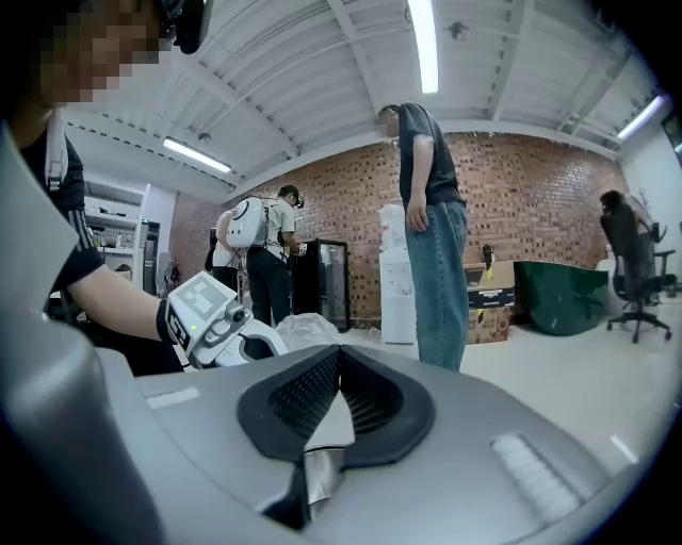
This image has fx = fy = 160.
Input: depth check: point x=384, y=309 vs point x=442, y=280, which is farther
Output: Point x=384, y=309.
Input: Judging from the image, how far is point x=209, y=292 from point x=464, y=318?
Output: 748 mm.
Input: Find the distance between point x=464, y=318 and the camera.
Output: 512 mm.
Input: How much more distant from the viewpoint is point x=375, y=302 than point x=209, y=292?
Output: 1593 mm.
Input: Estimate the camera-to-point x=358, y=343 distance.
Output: 1383 mm.
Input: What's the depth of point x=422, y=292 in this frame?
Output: 591 mm.
